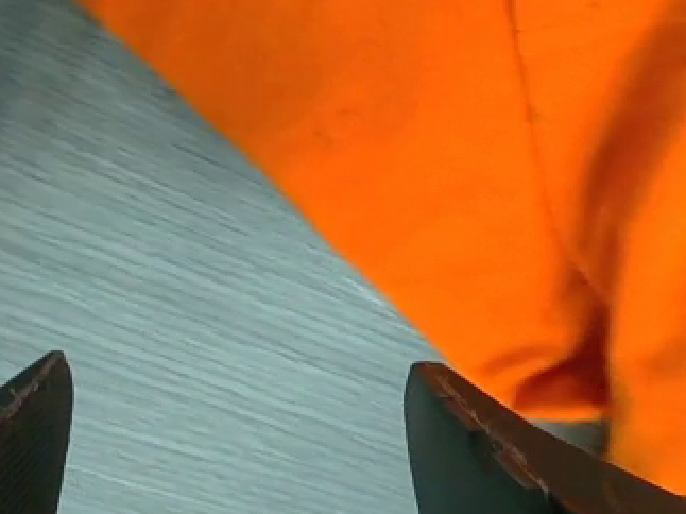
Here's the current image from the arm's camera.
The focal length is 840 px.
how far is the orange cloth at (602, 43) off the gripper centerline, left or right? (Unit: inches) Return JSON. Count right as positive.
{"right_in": 3.3}
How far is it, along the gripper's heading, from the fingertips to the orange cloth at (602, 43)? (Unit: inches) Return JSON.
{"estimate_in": 3.3}
